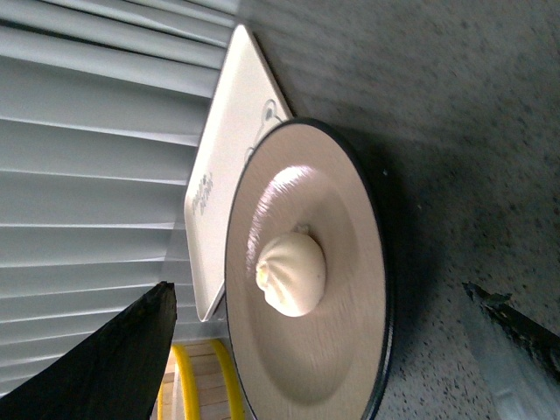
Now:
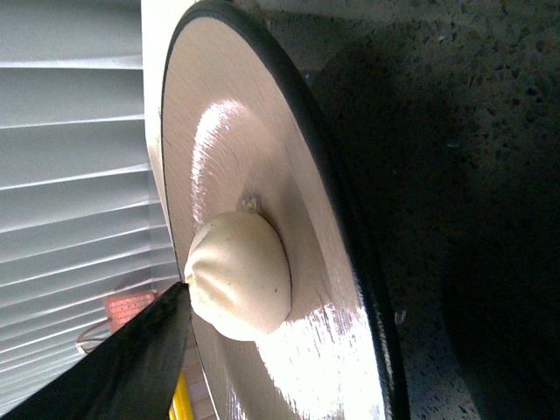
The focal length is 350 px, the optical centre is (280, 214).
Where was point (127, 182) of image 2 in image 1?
[148, 237]
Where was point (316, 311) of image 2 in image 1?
[343, 289]
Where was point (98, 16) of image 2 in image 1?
[170, 105]
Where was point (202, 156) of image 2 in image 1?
[266, 203]
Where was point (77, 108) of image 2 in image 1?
[132, 168]
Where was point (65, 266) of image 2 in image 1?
[64, 311]
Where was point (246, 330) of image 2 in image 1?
[294, 298]
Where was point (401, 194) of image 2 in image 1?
[392, 222]
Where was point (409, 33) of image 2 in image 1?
[399, 146]
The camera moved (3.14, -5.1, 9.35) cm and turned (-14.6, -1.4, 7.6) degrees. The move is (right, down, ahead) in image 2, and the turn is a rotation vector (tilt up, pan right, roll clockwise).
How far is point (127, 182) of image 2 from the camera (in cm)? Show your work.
In image 1: (148, 237)
Lens distortion: small
Without the rotation = (148, 237) rotated by (14.6, 1.4, -7.6) degrees = (155, 164)
Shift in x = 155 - 127 = 28 px
Pixels from centre = 155 - 280 = -125 px
Depth = (focal length * move right - pixels from centre * move ahead) / shift = (350 * 3.14 - (-125) * 9.35) / 28 = (1099 - (-1168.75)) / 28 = 2267.75 / 28 = 81.0 cm
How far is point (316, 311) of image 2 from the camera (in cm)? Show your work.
In image 1: (343, 289)
Lens distortion: small
Without the rotation = (343, 289) rotated by (14.6, 1.4, -7.6) degrees = (354, 190)
Shift in y = 190 - 311 = -121 px
Pixels from centre = 190 - 214 = -24 px
Depth = (focal length * move down - pixels from centre * move ahead) / shift = (350 * (-5.1) - (-24) * 9.35) / (-121) = (-1785 - (-224.4)) / (-121) = -1560.6 / (-121) = 12.9 cm
